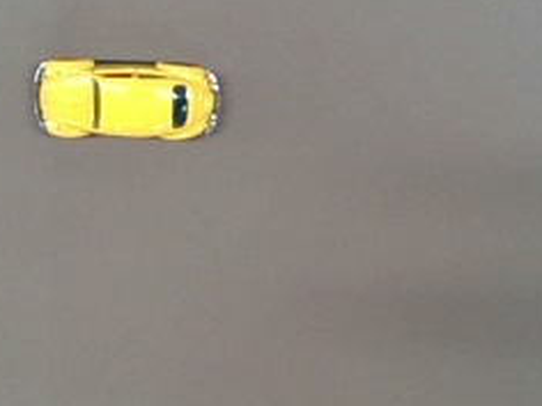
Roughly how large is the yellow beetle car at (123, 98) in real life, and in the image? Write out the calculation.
Actual size ≈ 11.2 cm
Edges: (33, 97), (219, 101)
Apparent size = sqrt((219 - 33)^2 + (101 - 97)^2) = 186 px
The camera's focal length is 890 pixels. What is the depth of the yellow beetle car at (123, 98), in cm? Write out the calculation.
Distance from the camera = focal length * actual size / apparent size = 890 * 11.2 / 186 = 53.6 cm
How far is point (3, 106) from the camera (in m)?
0.56
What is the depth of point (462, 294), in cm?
59.3
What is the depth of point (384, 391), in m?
0.61
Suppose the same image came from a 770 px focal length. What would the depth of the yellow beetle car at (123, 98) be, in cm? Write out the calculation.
Distance from the camera = focal length * actual size / apparent size = 770 * 11.2 / 186 = 46.4 cm
